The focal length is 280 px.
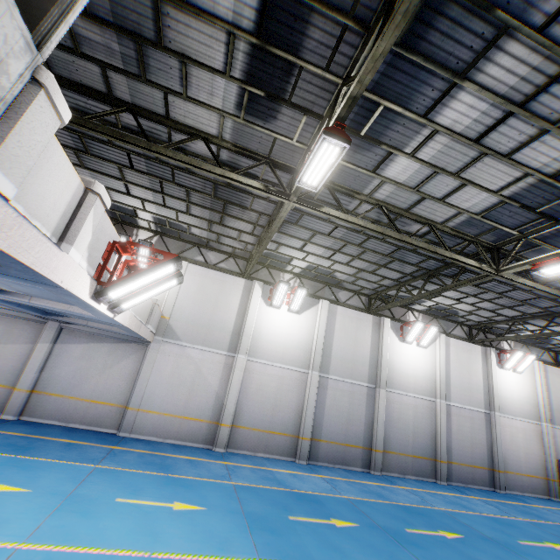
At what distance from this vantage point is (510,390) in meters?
17.9

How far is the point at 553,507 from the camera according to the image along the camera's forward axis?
48.3 ft

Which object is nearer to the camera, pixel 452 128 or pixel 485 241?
pixel 452 128

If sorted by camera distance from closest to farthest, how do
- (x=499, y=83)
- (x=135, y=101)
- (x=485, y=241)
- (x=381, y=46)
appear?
1. (x=381, y=46)
2. (x=499, y=83)
3. (x=135, y=101)
4. (x=485, y=241)

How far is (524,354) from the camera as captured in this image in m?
19.2

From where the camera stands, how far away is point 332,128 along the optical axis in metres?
5.41

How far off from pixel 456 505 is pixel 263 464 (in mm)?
8046

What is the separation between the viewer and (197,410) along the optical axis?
12.5m

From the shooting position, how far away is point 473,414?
16.6 meters

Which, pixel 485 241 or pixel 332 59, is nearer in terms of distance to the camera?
pixel 332 59

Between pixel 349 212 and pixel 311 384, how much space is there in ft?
28.9

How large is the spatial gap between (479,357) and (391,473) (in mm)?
9457

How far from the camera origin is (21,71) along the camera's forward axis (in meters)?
2.34

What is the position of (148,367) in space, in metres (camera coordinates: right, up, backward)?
(-5.83, -3.89, -12.39)

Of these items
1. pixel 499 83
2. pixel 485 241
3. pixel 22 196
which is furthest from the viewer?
pixel 485 241

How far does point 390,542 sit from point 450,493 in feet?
28.7

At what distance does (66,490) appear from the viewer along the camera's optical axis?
21.0 ft

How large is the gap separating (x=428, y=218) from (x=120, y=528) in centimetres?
1126

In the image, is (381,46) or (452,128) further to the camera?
(452,128)

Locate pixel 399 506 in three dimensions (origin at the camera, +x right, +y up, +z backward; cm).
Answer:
(424, -803, -995)

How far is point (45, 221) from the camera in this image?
337 cm

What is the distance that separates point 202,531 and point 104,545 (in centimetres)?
188

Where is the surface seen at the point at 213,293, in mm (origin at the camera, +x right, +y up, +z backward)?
(-3351, -688, -14203)
